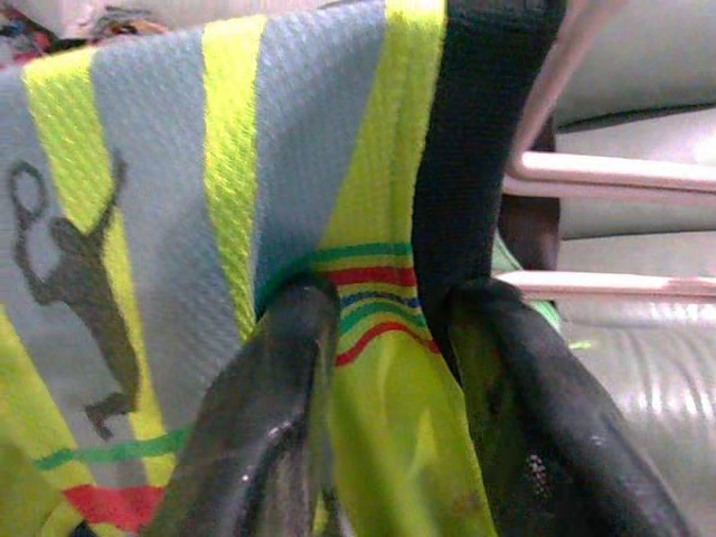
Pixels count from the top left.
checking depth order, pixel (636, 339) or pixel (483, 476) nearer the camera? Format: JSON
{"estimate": "pixel (483, 476)"}

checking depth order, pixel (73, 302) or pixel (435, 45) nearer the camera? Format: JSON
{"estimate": "pixel (435, 45)"}

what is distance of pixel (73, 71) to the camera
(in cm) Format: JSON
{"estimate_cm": 7.0}

